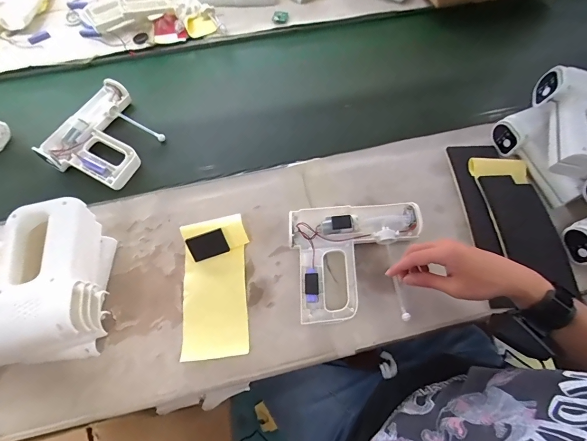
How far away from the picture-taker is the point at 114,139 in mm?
633

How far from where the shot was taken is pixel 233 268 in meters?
0.523

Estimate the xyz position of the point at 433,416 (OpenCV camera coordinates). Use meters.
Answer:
(0.177, 0.246, 0.405)

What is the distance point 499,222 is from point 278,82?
22.10 inches

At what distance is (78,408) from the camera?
45.0 cm

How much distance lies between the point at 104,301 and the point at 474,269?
53.2 cm

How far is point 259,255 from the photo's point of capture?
1.768 feet

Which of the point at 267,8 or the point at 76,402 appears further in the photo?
the point at 267,8

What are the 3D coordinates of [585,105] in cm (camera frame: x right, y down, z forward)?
(47.9, -18.8, 52.9)

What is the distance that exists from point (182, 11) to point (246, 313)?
0.759 metres

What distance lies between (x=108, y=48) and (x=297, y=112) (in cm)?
47.7

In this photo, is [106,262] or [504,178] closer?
[106,262]

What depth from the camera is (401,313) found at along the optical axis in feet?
1.609

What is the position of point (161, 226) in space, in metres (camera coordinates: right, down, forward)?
(-0.229, 0.010, 0.560)

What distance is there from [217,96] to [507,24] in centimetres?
72.0

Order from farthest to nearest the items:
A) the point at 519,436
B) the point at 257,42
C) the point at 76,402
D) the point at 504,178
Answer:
the point at 257,42 → the point at 504,178 → the point at 76,402 → the point at 519,436

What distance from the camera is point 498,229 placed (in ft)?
1.762

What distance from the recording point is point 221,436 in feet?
1.798

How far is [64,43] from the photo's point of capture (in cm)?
78.1

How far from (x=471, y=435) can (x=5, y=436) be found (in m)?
0.574

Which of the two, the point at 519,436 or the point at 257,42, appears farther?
the point at 257,42

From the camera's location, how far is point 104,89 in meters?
0.691

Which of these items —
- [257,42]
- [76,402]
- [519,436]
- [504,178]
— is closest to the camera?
[519,436]
